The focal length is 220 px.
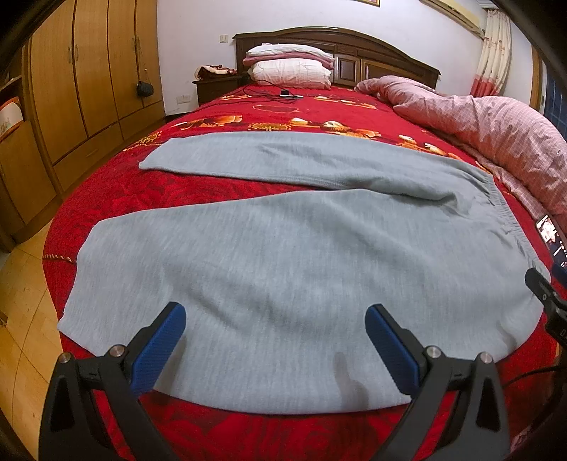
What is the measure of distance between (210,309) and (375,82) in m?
1.690

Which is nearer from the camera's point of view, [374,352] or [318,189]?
[374,352]

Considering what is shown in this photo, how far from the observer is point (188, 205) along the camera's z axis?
195 mm

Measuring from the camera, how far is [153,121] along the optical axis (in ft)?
6.087

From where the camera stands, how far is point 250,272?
0.494ft

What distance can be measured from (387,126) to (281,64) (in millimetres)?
1122

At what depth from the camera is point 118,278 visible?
144 mm

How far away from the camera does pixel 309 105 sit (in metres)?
0.637

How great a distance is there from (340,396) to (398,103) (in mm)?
1189

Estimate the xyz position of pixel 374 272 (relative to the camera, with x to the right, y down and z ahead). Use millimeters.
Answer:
(76, 23, 151)

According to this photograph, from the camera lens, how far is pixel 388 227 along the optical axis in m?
0.179

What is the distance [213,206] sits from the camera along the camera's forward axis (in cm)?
19.2

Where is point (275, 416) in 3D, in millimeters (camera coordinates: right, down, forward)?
(1, 95, 91)

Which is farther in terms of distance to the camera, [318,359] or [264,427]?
[318,359]

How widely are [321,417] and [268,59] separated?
173.7 centimetres

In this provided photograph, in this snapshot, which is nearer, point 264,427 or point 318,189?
point 264,427

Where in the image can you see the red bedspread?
(248,114)

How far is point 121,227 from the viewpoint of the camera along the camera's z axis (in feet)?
0.587
